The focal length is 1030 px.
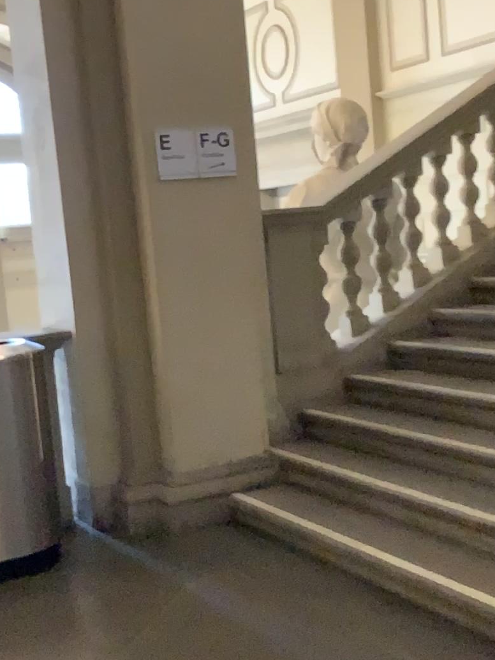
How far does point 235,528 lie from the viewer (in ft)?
16.4

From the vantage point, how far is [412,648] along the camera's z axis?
135 inches

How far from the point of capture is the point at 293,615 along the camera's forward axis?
150 inches

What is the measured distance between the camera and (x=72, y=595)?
4.24 m

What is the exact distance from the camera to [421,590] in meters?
3.70

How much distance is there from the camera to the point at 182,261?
16.3ft
